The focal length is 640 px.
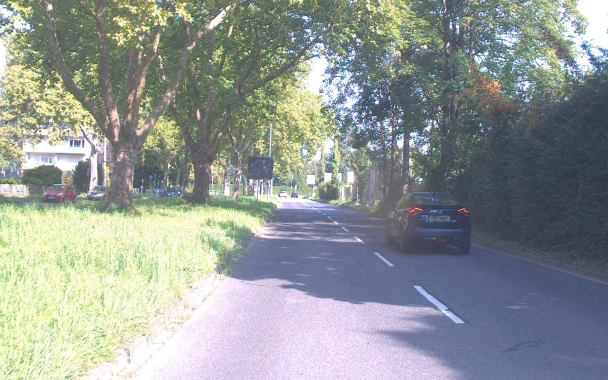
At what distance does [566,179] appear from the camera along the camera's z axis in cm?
1445

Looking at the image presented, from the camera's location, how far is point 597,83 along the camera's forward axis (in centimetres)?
1281

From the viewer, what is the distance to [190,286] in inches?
373

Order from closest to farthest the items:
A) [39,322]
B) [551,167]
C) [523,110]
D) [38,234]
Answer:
1. [39,322]
2. [38,234]
3. [551,167]
4. [523,110]

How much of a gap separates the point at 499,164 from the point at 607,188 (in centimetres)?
609

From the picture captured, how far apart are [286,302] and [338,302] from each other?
743 mm

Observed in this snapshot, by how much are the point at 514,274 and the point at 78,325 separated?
9424 millimetres

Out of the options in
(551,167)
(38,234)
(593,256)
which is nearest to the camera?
(38,234)

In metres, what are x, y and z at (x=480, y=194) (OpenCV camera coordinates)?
(6.13, 0.13, 22.25)

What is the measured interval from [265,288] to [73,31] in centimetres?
2455

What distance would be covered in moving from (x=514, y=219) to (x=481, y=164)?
3.92 m

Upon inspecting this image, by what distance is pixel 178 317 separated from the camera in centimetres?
786

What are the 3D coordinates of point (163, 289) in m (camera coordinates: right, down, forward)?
(-1.79, 1.20, 8.20)

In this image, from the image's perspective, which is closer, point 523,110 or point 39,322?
point 39,322

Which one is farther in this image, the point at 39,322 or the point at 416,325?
the point at 416,325

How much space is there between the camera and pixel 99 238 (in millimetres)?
10863

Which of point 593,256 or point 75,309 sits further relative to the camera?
point 593,256

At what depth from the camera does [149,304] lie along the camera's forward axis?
7.28m

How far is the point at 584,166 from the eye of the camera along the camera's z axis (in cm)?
1353

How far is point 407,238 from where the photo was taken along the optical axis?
16311mm

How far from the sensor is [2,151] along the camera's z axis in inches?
2215

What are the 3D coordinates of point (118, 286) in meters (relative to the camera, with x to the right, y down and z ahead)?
(-2.04, 1.00, 7.09)

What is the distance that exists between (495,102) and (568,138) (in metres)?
6.46
